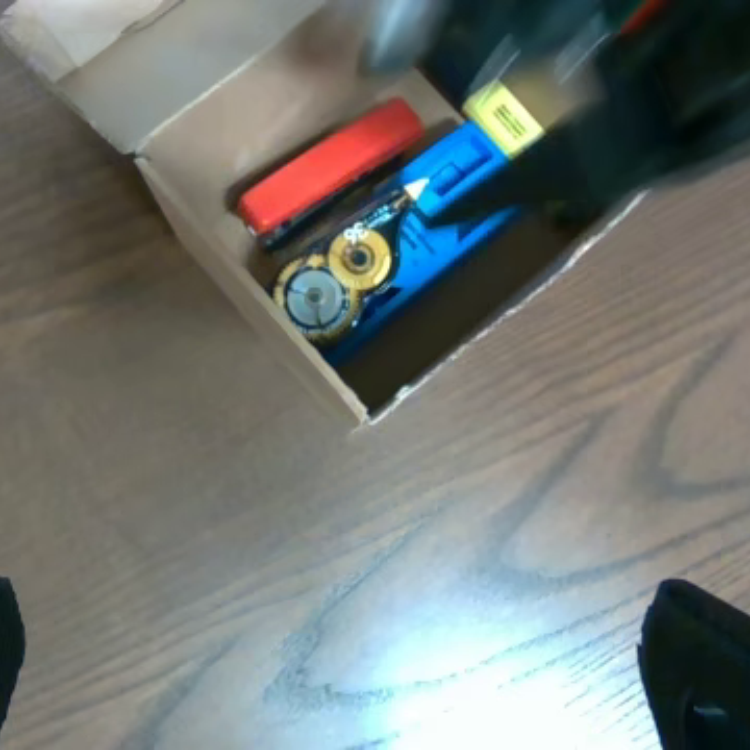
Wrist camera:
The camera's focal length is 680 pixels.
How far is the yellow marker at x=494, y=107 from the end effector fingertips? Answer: Close to 325 mm.
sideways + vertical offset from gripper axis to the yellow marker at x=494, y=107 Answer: Move 89 mm right and 43 mm up.
